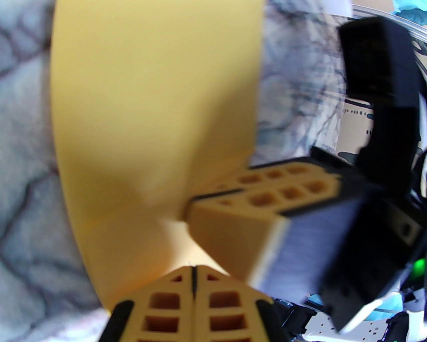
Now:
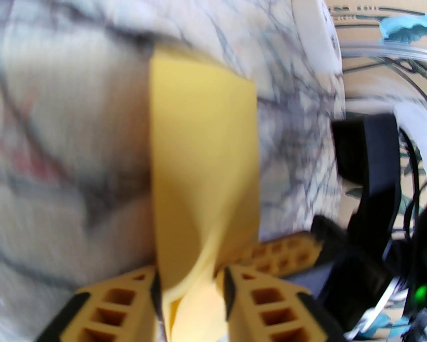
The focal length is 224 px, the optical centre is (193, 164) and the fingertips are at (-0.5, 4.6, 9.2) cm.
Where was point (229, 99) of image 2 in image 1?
out of view
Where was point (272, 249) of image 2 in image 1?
[267, 177]
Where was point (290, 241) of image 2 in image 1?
[291, 168]
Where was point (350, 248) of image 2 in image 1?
[371, 184]
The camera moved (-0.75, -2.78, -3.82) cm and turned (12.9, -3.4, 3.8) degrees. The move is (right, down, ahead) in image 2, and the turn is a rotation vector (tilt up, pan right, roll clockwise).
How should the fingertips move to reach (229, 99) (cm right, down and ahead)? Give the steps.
Match in image 1: out of view, so can't triangulate
Depth by eye ≈ 11.5 cm
Right of the camera ≈ 1.9 cm
Down from the camera ≈ -3.5 cm
From the fingertips = (right, down, depth) − fingertips = (1.9, -3.5, 11.5) − (-0.5, 4.6, 9.2) = (2.4, -8.1, 2.3) cm
Is that point where the fingertips would close? no
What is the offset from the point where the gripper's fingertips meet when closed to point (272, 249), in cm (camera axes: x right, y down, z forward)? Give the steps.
Match in image 1: (267, 177)
Lens distortion: too large to triangulate
Depth by eye ≈ 12.4 cm
Right of the camera ≈ 4.9 cm
Down from the camera ≈ 5.3 cm
From the fingertips = (right, down, depth) − fingertips = (4.9, 5.3, 12.4) − (-0.5, 4.6, 9.2) = (5.4, 0.7, 3.2) cm
Is that point where the fingertips would close? no
